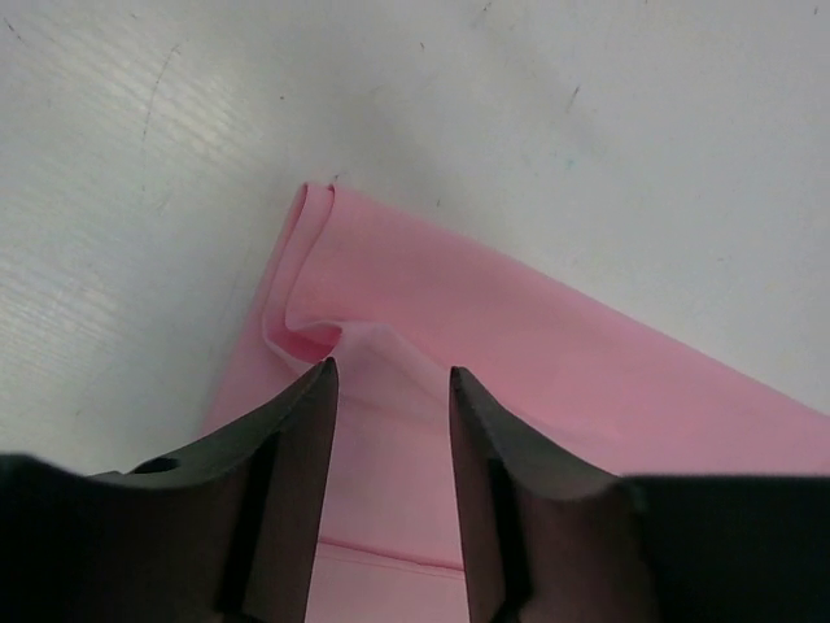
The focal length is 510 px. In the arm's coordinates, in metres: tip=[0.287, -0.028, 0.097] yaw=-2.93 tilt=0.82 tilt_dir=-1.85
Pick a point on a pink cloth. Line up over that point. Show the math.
Pink cloth: pixel (387, 292)
Where the gripper would land: (311, 322)
Offset right in the image ~ 0.036 m
Offset up in the image ~ 0.012 m
Image right, in the arm's axes = (cos(yaw), sin(yaw)) = (cos(-2.93), sin(-2.93)) = (-0.978, -0.210)
Image up, in the arm's axes = (-sin(yaw), cos(yaw)) = (0.210, -0.978)
Move = offset right * image right + offset up * image up = 0.036 * (-0.978, -0.210) + 0.012 * (0.210, -0.978) = (-0.033, -0.019) m
New position = tip + move = (0.287, -0.028) + (-0.033, -0.019) = (0.254, -0.047) m
Length of the move = sqrt((-0.033)**2 + (-0.019)**2) = 0.038 m
Lined up already (within 0.02 m)? 0.038 >= 0.02, so no
